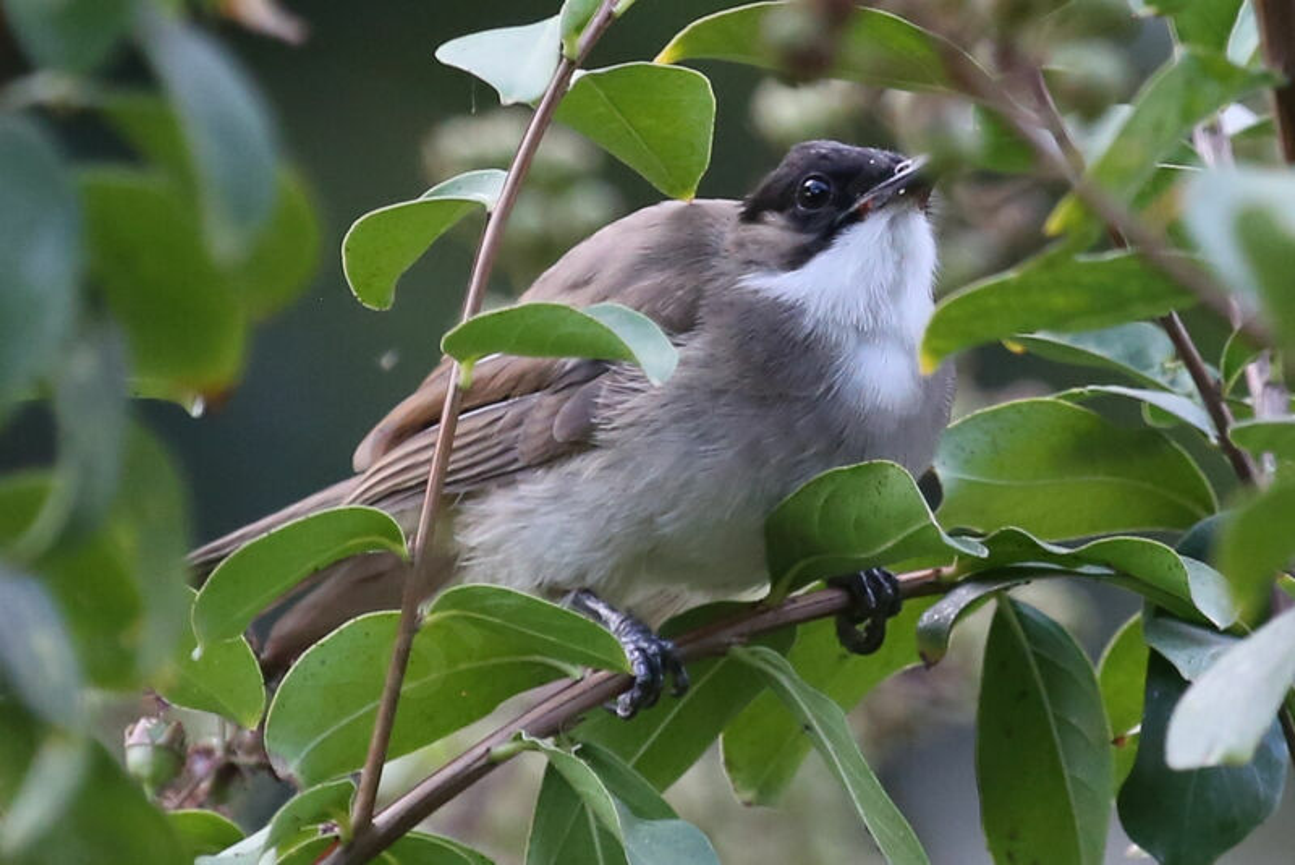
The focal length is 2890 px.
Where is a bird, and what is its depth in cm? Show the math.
Location: (670, 446)
Edges: (263, 660), (936, 251)
Apparent size = √((936 - 263)² + (660 - 251)²) = 788 px
True size ≈ 17.9 cm
Distance from the camera = focal length × true size / apparent size = 2890 × 17.9 / 788 = 65.6 cm
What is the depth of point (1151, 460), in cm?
50.9
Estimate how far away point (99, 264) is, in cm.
31.7
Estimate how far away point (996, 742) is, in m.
0.494
